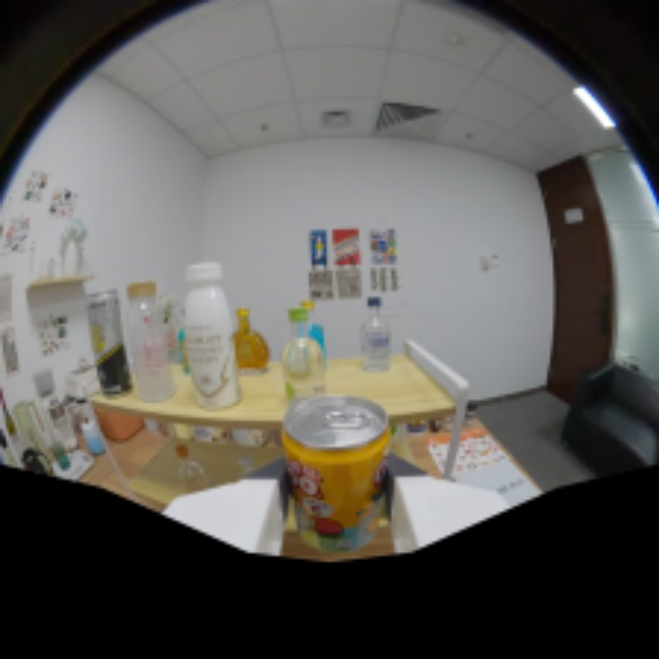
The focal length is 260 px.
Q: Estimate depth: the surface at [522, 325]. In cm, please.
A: Approx. 202.3 centimeters.
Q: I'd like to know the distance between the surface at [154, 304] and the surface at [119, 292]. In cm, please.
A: Approx. 119.6 centimeters.
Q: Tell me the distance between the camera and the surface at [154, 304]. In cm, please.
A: Approx. 24.7 centimeters.
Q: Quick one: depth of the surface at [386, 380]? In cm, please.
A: Approx. 30.3 centimeters.
